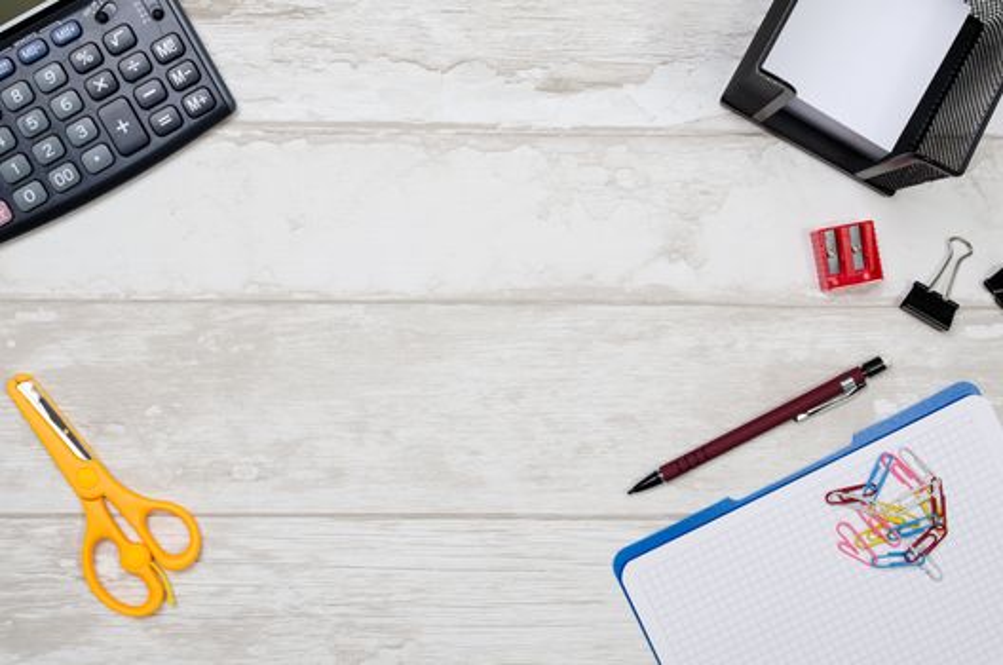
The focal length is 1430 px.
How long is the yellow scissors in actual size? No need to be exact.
13 cm.
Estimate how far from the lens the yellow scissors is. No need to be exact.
69 cm.
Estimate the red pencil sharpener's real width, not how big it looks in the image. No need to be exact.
3 cm.
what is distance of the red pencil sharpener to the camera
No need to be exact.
70 cm.
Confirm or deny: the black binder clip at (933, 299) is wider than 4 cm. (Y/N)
N.
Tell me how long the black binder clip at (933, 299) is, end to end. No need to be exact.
5 cm.
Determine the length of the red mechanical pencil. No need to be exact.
14 cm.
